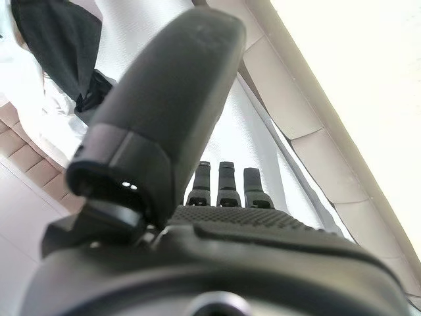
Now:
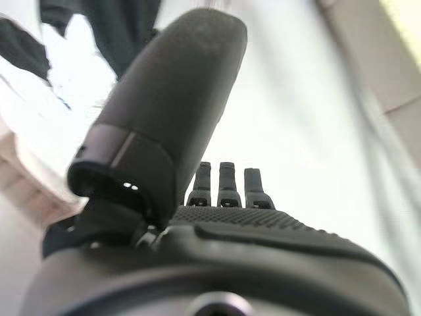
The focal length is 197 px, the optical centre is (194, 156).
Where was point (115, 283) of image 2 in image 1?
on the gripper
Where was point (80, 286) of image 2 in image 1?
on the gripper
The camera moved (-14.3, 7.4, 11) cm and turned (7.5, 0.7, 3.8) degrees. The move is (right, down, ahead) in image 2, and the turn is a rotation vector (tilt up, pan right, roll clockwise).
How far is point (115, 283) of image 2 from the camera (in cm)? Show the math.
Same point in image 1: it moves with the camera, so can't triangulate
Estimated depth ≈ 4.0 cm
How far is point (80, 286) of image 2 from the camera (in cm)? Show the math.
Same point in image 1: it moves with the camera, so can't triangulate
Estimated depth ≈ 4.0 cm
